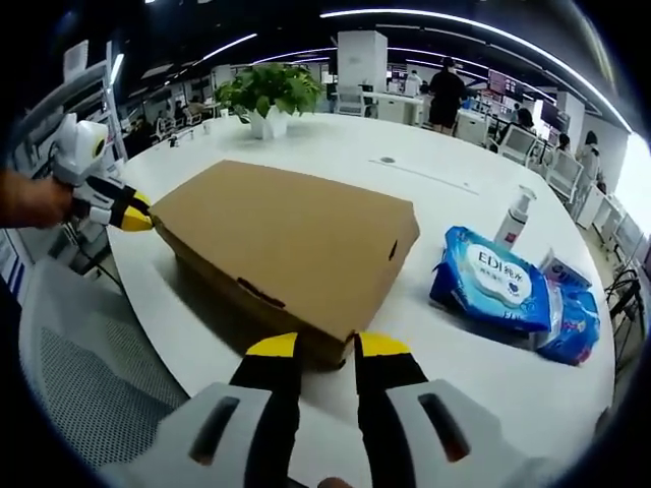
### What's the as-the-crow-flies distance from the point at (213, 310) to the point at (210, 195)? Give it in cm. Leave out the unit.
13.3

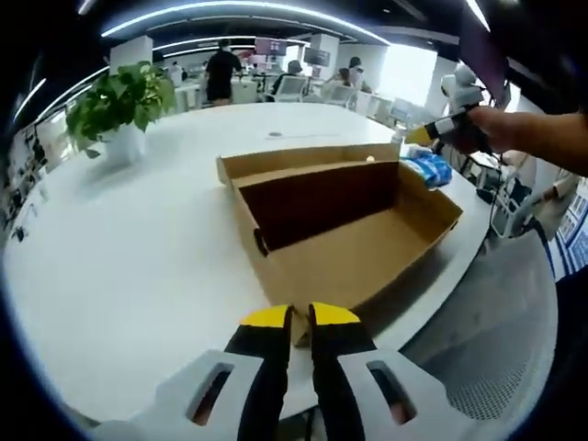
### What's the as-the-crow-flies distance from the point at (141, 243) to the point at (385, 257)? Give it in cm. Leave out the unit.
36.4

